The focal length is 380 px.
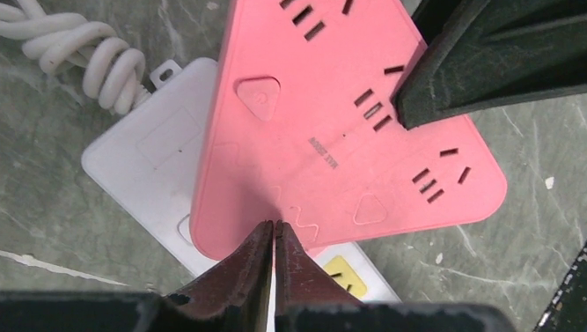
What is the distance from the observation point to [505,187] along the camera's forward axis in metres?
0.16

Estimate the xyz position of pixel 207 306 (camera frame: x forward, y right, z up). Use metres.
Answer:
(0.068, -0.016, -0.026)

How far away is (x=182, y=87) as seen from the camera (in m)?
0.17

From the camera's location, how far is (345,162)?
14.4 centimetres

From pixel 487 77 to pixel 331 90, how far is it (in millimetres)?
54

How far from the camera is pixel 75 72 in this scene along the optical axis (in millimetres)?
186

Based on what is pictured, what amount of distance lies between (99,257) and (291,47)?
162mm

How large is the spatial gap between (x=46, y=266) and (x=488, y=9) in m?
0.23

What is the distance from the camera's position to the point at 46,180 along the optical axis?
0.629 feet

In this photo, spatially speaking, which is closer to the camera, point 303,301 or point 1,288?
point 303,301

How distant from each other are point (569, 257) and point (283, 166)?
307 millimetres

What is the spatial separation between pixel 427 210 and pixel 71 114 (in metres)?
0.18

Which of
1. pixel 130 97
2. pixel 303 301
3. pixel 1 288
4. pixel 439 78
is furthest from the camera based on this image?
pixel 1 288

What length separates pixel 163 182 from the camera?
179 millimetres

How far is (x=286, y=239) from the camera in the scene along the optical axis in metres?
0.12

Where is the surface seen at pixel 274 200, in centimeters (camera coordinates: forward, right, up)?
(14.5, -0.7, -1.3)

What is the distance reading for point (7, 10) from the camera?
16.0cm

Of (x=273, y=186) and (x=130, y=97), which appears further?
(x=130, y=97)

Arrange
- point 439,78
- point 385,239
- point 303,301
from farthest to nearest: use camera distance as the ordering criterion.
point 385,239
point 439,78
point 303,301

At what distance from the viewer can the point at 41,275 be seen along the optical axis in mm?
201

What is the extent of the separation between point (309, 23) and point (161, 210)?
112 mm

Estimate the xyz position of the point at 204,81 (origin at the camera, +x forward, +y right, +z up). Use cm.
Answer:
(17.7, -4.1, 3.9)

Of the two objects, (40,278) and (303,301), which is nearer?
(303,301)
